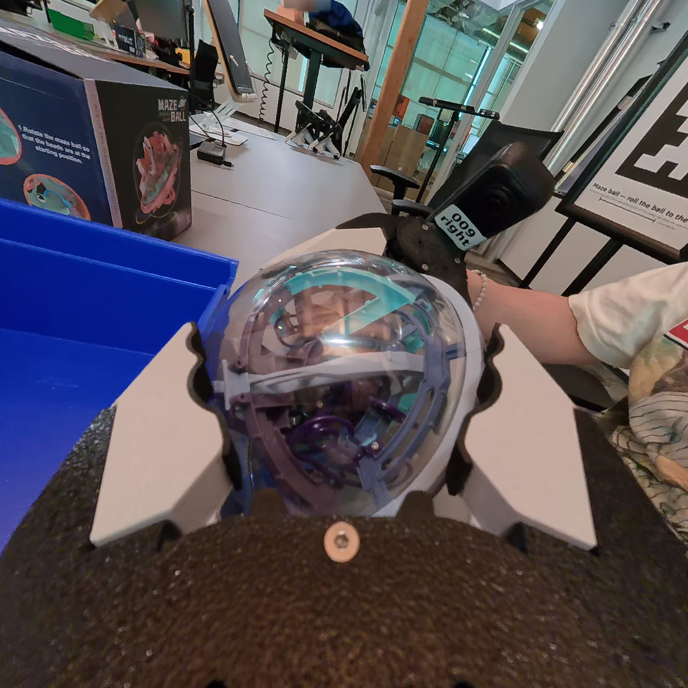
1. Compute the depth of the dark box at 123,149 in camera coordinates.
10.7 inches
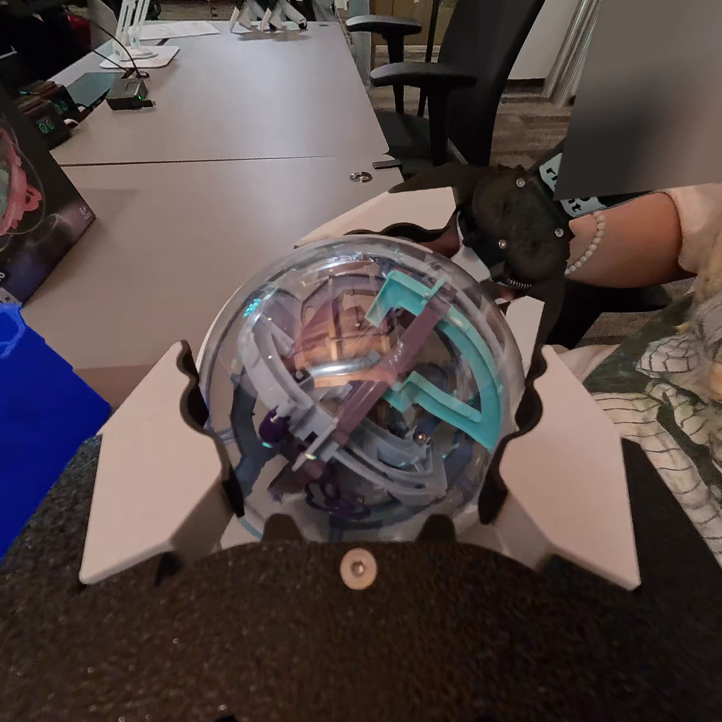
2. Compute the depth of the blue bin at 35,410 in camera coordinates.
7.0 inches
